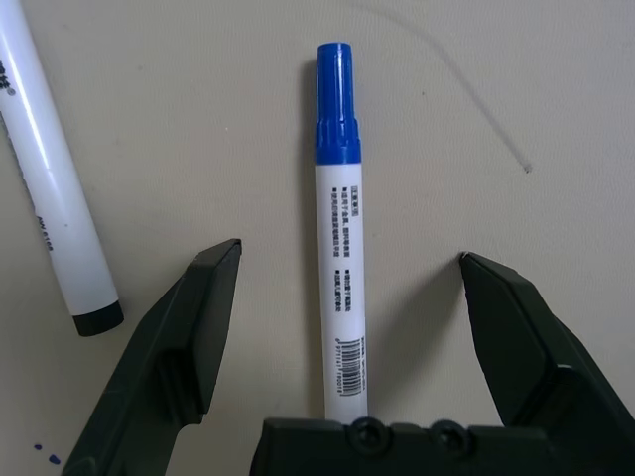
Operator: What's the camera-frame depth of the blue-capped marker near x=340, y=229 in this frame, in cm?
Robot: 11.6 cm.
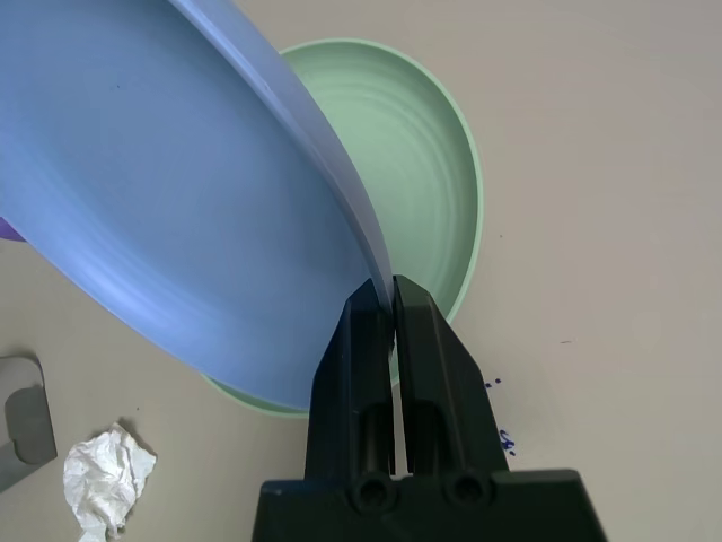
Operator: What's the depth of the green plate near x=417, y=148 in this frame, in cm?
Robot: 22.4 cm.
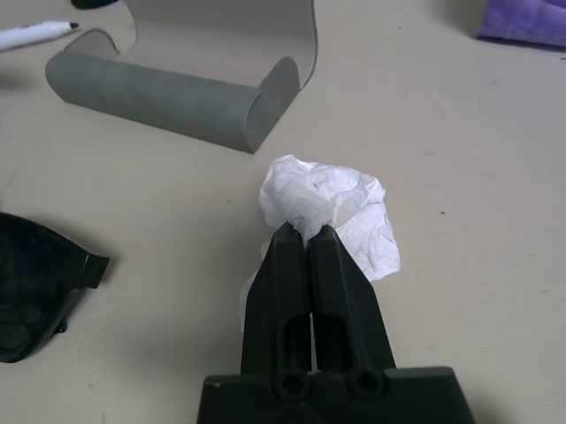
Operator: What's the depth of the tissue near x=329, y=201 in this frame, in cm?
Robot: 12.9 cm.
